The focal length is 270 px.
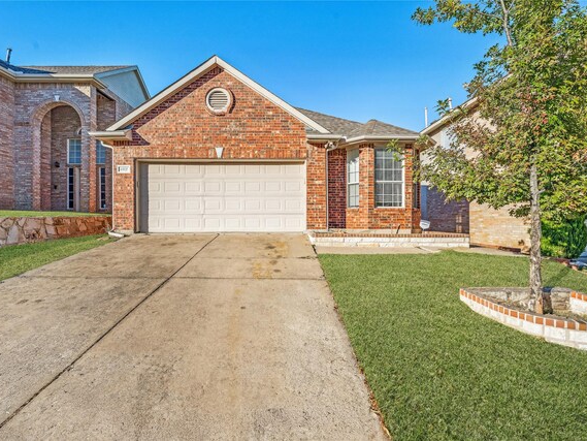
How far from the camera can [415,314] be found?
3655 millimetres

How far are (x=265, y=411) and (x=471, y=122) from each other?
4.40m

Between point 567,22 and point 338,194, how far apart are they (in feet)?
22.5

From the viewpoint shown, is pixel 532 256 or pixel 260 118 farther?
pixel 260 118

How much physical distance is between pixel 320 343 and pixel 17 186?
17691 mm

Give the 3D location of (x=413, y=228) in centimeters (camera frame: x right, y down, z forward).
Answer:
(413, 28, 966)

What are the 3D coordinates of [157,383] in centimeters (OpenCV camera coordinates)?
(-123, 147, 243)

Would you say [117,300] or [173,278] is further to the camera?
[173,278]

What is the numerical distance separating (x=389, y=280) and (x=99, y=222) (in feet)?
34.6

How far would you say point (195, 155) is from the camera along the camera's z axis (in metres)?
8.95

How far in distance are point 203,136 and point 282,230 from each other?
13.4 feet

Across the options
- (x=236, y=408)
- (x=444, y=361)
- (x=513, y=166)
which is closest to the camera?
(x=236, y=408)

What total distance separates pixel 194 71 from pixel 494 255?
10305 mm

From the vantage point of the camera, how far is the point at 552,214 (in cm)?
360

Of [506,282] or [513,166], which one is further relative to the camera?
[506,282]

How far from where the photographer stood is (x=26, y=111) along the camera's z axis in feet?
44.0

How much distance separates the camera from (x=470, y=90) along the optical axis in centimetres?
404

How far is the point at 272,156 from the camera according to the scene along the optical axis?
907cm

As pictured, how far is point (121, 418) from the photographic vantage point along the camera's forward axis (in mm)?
2080

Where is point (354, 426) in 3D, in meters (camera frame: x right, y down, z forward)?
(0.45, 1.53, 2.07)

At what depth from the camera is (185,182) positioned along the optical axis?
9.23 meters

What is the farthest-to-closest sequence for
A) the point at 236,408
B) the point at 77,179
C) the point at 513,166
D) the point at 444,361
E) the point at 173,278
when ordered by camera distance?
the point at 77,179 → the point at 173,278 → the point at 513,166 → the point at 444,361 → the point at 236,408

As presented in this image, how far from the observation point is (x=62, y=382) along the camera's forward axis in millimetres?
2448
